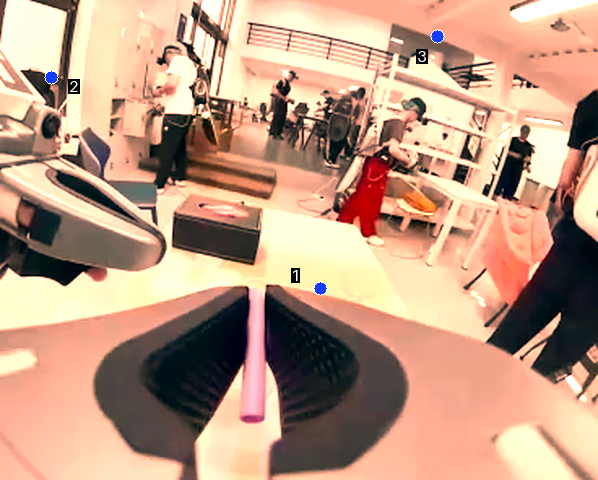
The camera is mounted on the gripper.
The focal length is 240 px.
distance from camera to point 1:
0.58 metres
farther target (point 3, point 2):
point 3
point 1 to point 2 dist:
3.22 metres
